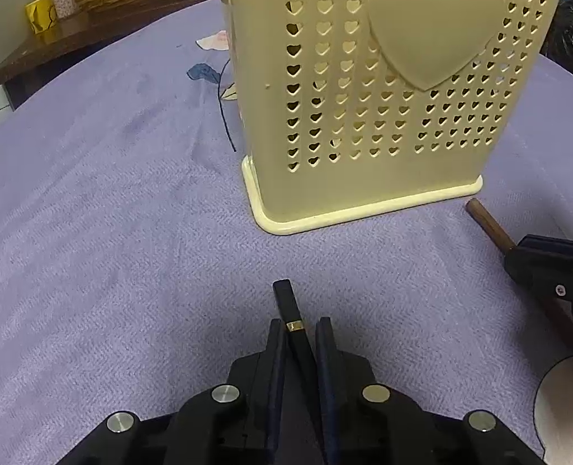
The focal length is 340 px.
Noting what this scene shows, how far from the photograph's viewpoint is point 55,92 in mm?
288

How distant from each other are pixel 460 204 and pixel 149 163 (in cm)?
18.2

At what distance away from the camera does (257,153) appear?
0.13 metres

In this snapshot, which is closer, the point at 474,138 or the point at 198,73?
the point at 474,138

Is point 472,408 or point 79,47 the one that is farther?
point 79,47

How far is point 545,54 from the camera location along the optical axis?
524 millimetres

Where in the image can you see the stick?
[488,221]

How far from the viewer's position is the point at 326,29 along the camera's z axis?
89 millimetres

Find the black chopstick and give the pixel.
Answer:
(290, 314)

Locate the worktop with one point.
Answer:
(88, 212)

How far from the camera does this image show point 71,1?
65.8 centimetres

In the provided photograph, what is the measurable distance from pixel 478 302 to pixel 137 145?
0.711 ft

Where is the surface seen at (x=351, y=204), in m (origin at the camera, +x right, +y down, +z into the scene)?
(0.030, -0.013, 0.160)

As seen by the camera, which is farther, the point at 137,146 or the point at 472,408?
the point at 137,146

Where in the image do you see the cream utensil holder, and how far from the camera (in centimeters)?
[390, 51], 9.7 centimeters

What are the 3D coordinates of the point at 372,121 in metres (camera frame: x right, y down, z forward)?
(0.032, -0.043, 0.124)

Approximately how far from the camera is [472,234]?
157mm

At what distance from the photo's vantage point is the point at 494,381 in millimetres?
110

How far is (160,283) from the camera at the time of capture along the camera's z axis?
0.471ft

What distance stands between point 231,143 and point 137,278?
10.1 centimetres

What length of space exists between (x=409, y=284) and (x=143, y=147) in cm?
17.8
